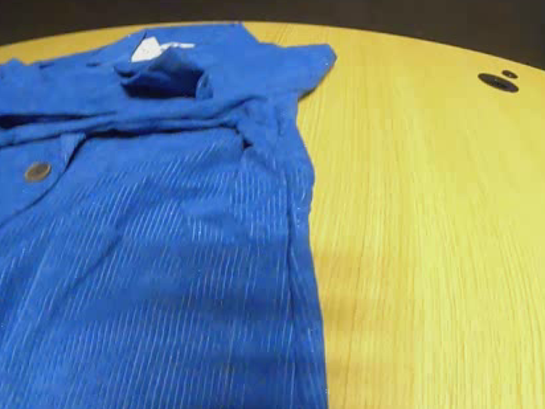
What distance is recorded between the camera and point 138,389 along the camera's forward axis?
16.7 centimetres

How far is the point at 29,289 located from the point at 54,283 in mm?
16

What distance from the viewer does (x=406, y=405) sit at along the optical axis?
6.77 inches

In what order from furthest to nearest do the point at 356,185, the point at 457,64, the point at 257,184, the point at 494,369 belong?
the point at 457,64 > the point at 356,185 > the point at 257,184 > the point at 494,369

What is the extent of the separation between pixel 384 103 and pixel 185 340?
1.056 ft

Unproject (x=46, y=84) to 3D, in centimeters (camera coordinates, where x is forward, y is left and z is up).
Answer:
(44.6, 26.0, 18.1)

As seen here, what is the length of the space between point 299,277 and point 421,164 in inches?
6.68

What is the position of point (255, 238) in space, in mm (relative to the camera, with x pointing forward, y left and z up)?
(238, 9, -22)

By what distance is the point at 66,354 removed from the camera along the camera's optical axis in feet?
0.584

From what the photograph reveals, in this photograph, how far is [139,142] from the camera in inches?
13.01

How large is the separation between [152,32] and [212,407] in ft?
1.928

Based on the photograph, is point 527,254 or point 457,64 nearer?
point 527,254

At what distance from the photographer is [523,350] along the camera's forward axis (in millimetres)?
194

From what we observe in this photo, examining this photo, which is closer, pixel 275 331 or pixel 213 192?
pixel 275 331

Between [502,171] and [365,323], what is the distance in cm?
21.4

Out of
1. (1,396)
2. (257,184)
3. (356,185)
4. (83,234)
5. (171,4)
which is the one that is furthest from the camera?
(171,4)

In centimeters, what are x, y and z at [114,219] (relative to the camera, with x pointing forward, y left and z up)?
(24.7, 9.5, -0.7)

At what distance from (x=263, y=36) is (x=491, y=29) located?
0.349 m

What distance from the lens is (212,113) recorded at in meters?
0.337

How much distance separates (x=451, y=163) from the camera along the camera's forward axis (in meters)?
0.326

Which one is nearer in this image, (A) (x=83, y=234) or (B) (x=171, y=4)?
(A) (x=83, y=234)

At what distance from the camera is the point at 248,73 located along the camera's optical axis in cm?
41.3

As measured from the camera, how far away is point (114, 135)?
34.3 centimetres
